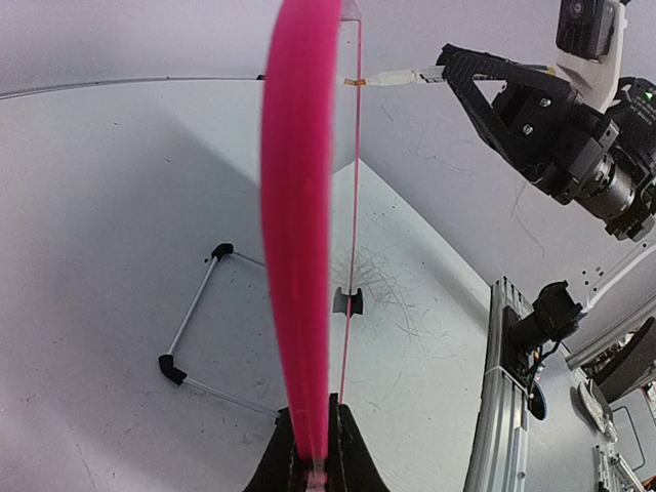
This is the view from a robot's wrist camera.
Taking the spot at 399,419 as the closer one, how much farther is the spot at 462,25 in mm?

251

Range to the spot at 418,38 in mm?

629

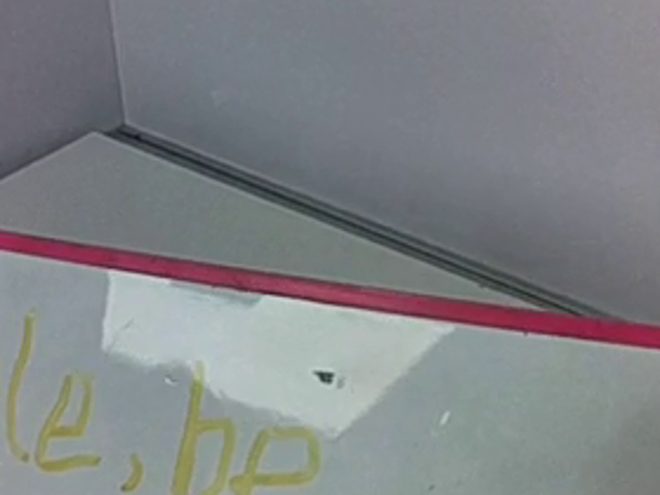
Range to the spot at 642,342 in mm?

190

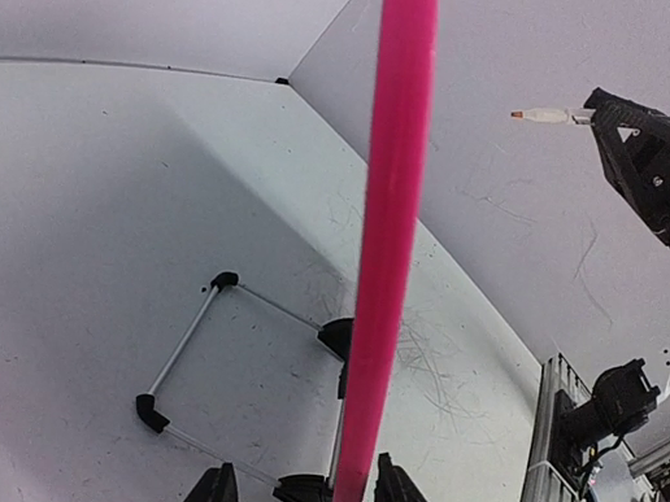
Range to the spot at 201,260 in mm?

359

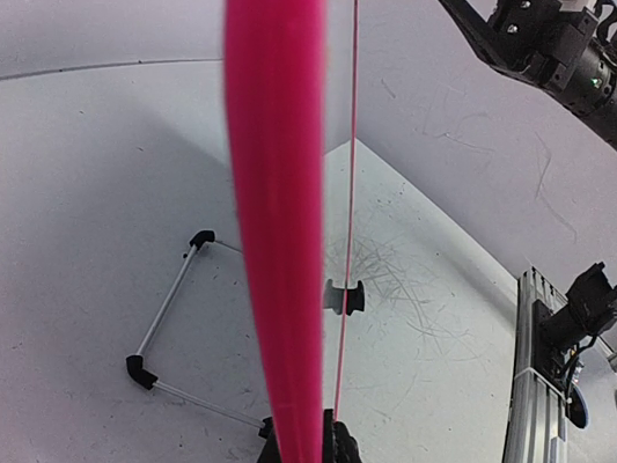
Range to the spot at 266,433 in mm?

250

